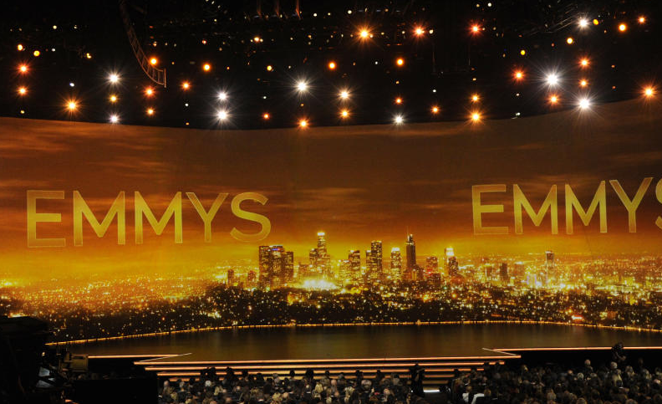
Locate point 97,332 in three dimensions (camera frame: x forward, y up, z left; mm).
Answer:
(17939, -3925, 7015)

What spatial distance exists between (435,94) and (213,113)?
6978 mm

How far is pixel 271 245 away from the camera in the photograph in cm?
1966

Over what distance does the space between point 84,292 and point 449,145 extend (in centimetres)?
1238

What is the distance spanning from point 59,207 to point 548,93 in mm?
14851

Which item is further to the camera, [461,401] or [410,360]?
[410,360]

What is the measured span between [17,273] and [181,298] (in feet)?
15.4

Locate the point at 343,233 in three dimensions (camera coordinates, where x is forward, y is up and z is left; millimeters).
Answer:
(20074, -1086, -419)

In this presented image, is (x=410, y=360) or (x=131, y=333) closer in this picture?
(x=410, y=360)

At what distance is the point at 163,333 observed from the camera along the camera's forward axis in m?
18.9

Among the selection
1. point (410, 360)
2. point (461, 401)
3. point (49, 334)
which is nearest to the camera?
point (49, 334)

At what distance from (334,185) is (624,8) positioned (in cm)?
1035

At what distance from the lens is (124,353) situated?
50.0 ft

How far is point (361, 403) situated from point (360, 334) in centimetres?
915

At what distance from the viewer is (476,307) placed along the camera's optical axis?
19.5 meters

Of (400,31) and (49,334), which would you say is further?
(400,31)

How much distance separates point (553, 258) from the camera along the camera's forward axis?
1835cm

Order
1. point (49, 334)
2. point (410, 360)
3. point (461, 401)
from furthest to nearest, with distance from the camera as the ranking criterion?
1. point (410, 360)
2. point (461, 401)
3. point (49, 334)

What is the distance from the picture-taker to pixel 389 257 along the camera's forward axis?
2030 centimetres

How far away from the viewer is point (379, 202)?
19983 millimetres

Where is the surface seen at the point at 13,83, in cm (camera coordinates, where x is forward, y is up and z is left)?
(1566, 306, 818)

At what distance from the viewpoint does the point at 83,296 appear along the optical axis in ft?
59.0

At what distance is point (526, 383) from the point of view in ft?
31.1
